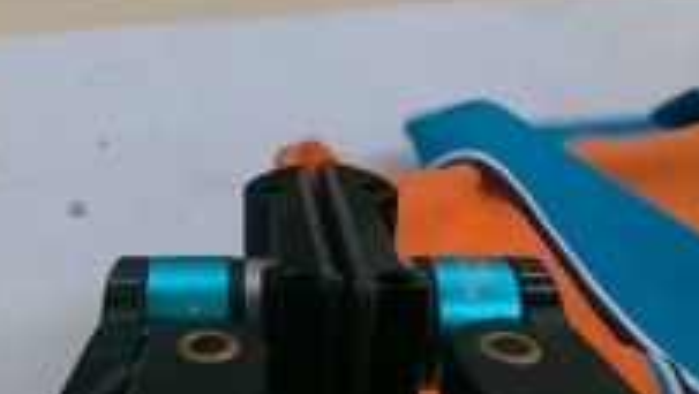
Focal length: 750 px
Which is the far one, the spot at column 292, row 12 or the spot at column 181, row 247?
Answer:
The spot at column 292, row 12
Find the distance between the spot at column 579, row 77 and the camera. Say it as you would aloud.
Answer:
Fifteen inches
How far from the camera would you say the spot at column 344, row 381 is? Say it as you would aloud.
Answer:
Three inches
